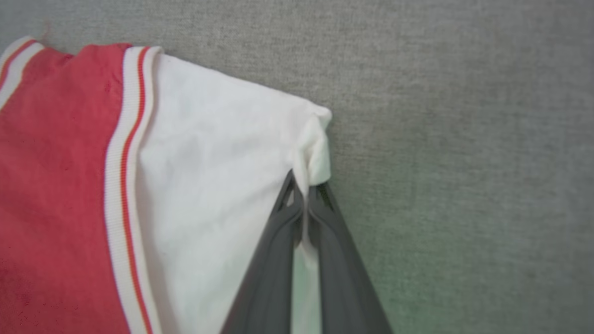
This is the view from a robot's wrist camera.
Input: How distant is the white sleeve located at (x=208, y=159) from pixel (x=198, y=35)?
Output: ~0.060 m.
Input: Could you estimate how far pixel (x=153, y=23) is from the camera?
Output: ~0.117 m.
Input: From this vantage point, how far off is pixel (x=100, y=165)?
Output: ~0.109 m.
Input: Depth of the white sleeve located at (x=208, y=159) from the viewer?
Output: ~0.103 m.
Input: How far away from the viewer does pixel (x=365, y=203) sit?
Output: ~0.097 m.
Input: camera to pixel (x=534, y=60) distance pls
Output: ~0.090 m.
